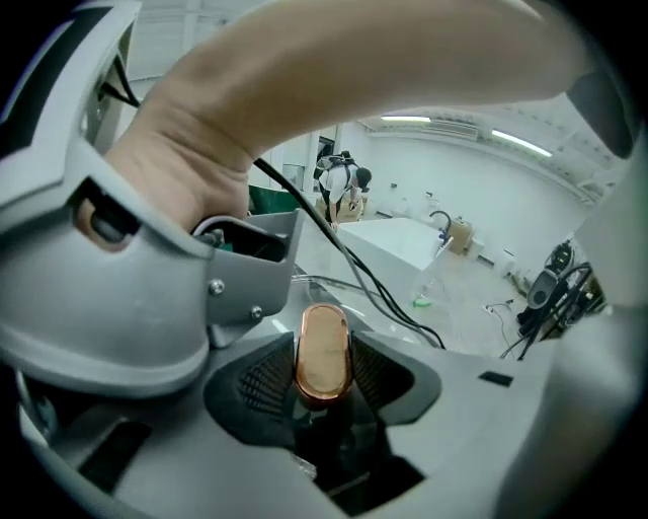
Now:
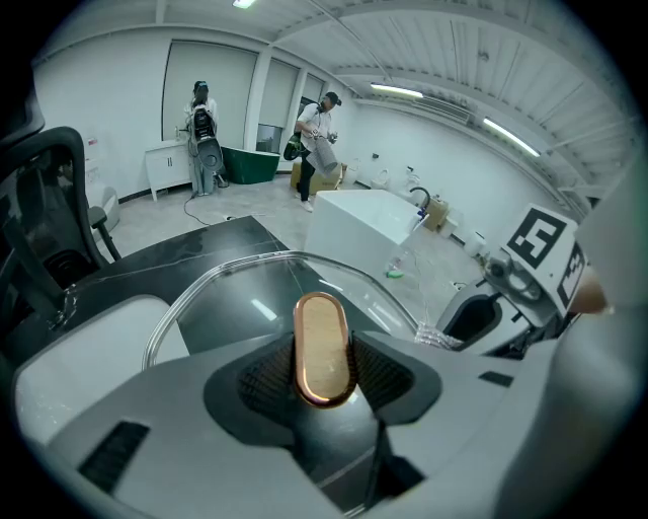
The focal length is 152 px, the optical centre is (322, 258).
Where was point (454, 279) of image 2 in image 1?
[485, 302]
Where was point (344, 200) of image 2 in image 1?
[365, 230]
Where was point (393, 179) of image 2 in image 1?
[413, 206]
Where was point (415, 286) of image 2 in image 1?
[445, 314]
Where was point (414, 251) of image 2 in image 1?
[441, 278]
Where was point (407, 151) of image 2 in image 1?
[424, 177]
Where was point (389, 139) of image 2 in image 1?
[405, 167]
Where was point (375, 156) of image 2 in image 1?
[393, 186]
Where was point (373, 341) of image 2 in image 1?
on the gripper
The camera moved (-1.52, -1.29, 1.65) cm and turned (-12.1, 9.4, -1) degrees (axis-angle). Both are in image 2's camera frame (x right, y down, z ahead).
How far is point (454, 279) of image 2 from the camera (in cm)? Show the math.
In image 1: (485, 302)
Lens distortion: too large to triangulate
Depth by eye ≈ 181.1 cm
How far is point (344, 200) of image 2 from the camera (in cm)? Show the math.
In image 1: (365, 230)
Lens distortion: small
Without the rotation = (365, 230) rotated by (12.1, -9.4, 1) degrees = (342, 197)
Parallax in y = 197 - 200 = -3 px, too small to triangulate
Depth by eye ≈ 114.2 cm
